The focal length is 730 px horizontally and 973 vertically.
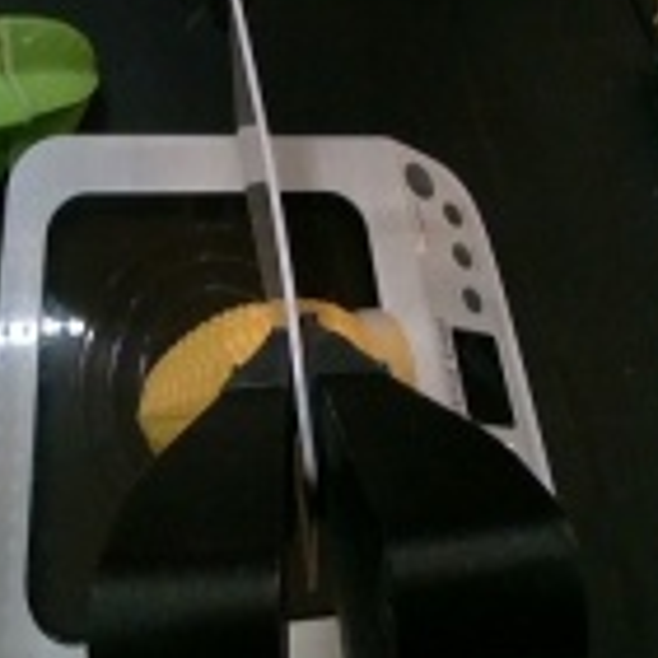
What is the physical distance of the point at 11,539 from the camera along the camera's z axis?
0.187 m

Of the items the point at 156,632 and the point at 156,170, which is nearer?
the point at 156,632

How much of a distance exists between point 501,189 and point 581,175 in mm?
36

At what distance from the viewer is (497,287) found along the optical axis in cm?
25.2

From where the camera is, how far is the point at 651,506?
0.800 ft

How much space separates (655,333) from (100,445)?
194mm

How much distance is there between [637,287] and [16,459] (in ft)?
0.713

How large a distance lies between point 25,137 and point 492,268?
0.159 m

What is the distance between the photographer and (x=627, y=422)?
254mm

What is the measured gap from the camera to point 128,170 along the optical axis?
0.759 feet

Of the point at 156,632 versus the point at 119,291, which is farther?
the point at 119,291

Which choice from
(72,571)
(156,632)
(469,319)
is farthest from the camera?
(469,319)

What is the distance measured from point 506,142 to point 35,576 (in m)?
0.207

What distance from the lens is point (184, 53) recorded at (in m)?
0.277

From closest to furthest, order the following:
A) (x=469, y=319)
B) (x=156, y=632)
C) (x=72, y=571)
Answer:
(x=156, y=632) < (x=72, y=571) < (x=469, y=319)

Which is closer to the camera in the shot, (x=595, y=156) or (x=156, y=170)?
(x=156, y=170)

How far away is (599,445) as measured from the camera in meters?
0.249

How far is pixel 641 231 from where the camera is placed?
288mm

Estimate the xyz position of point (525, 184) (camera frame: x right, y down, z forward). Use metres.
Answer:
(0.076, -0.042, 0.286)

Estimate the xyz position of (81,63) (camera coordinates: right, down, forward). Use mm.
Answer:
(-85, -69, 242)

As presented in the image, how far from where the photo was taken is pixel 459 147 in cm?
28.7

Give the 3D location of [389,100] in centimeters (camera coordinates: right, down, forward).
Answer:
(2.4, -6.9, 28.9)

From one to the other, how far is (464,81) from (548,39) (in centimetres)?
4.9
